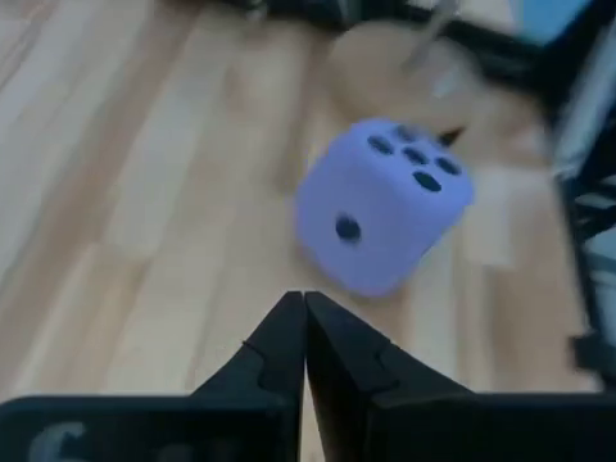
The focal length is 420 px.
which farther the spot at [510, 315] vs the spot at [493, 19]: The spot at [493, 19].
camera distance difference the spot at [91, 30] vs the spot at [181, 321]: 10.2 cm.
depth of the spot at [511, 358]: 29.7 cm.
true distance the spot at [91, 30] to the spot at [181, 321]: 27.8 cm.
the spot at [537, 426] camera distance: 3.8 cm.
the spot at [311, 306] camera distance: 9.5 cm.
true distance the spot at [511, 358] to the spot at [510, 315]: 3.3 cm.
